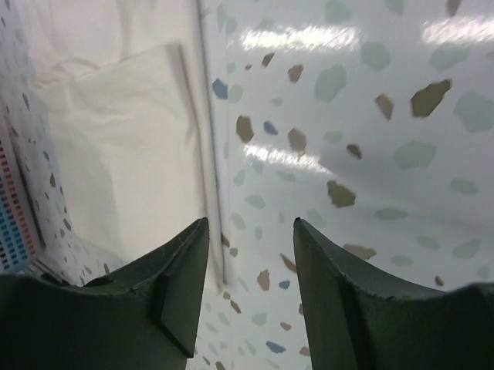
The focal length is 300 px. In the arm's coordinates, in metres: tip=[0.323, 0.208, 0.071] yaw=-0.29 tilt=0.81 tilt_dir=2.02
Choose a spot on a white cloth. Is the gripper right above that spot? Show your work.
White cloth: at (151, 162)
Spot straight below the gripper: (305, 193)
Gap right in the image ≈ -0.154 m
Gap up in the image ≈ 0.001 m
Image right, in the arm's axes = (cos(yaw), sin(yaw)) = (cos(-0.29), sin(-0.29)) = (0.958, -0.286)
Image up, in the arm's axes = (-sin(yaw), cos(yaw)) = (0.286, 0.958)
Move = gap right · image right + gap up · image up = -0.154 · (0.958, -0.286) + 0.001 · (0.286, 0.958) = (-0.147, 0.045) m
Target = tip + move = (0.323, 0.208) + (-0.147, 0.045) = (0.176, 0.253) m
Distance to move = √((-0.147)² + 0.045²) = 0.154 m
Lined up (within 0.02 m)? 0.154 ≥ 0.02, so no
